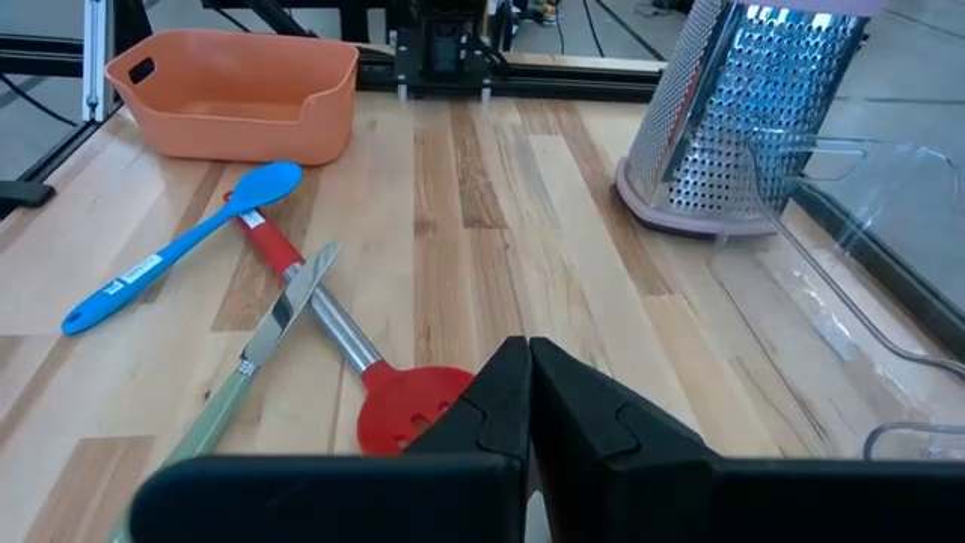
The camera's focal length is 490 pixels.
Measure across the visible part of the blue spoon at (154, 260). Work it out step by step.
Physical size ≈ 19.9 cm
Edge pixels: (62, 323), (295, 164)
Size in the image = √((295 − 62)² + (323 − 164)²) = 282 px
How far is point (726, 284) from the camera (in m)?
0.409
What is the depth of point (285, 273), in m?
0.349
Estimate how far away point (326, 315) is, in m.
0.325
